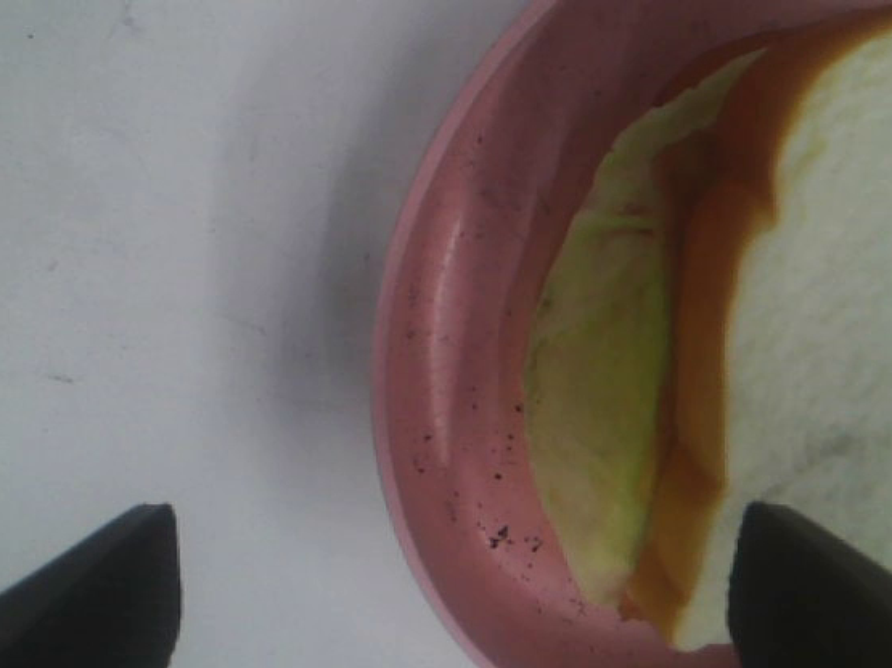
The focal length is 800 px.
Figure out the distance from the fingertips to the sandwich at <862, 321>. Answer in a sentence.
The sandwich at <862, 321> is 98 millimetres away.
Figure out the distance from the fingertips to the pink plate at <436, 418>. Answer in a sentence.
The pink plate at <436, 418> is 79 millimetres away.
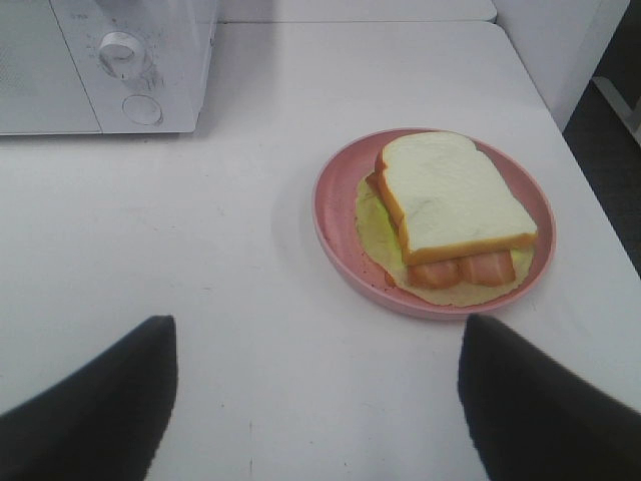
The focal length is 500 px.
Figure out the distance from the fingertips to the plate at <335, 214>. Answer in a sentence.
The plate at <335, 214> is 335 millimetres away.
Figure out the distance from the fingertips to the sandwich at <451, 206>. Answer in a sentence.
The sandwich at <451, 206> is 309 millimetres away.
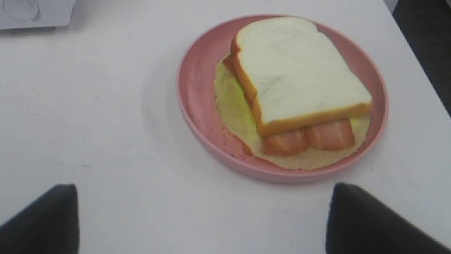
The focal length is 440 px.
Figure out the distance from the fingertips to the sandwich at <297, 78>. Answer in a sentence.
The sandwich at <297, 78> is 310 millimetres away.
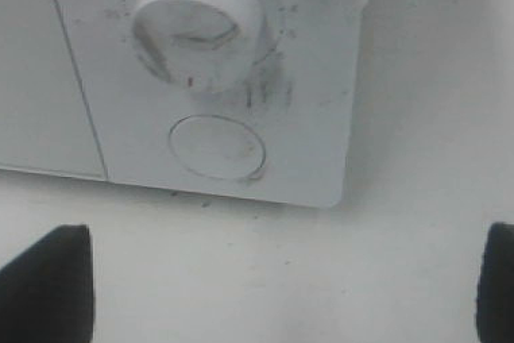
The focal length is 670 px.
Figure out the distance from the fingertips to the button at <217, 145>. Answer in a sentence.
The button at <217, 145> is 127 millimetres away.
